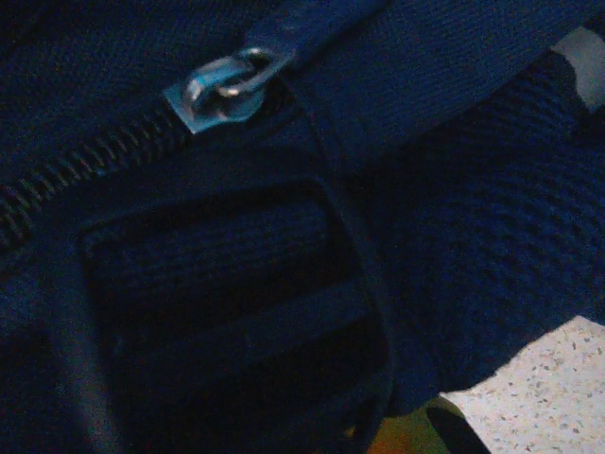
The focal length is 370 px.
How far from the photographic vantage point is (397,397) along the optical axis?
68mm

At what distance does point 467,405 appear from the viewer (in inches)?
6.24

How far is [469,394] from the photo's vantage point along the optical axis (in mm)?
157

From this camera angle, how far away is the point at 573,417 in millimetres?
163

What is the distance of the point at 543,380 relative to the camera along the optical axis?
0.518 ft

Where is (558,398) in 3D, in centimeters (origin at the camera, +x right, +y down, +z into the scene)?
(11.1, 7.4, 16.0)

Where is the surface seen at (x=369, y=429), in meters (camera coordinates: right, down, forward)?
(0.010, 0.032, 0.059)

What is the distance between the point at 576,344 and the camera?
15.5 cm

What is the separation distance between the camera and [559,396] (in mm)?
160

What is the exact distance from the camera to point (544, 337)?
15.3 cm

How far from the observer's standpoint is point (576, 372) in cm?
15.8
